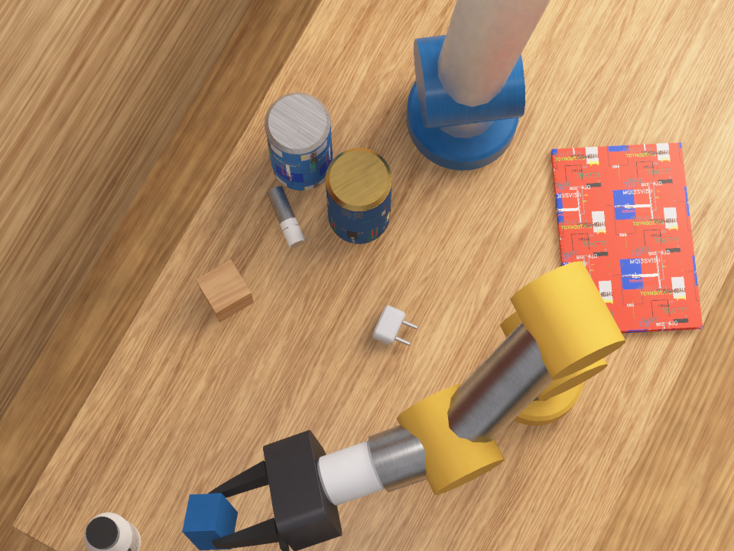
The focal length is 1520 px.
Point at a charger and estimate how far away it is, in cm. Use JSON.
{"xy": [391, 326], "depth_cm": 156.3}
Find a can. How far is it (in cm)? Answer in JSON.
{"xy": [358, 195], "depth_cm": 149.3}
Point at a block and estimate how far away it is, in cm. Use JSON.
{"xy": [225, 291], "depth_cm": 155.1}
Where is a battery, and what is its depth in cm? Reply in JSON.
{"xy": [286, 216], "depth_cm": 159.6}
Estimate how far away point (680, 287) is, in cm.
158.6
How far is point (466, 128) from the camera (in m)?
1.576
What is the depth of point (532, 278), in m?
1.598
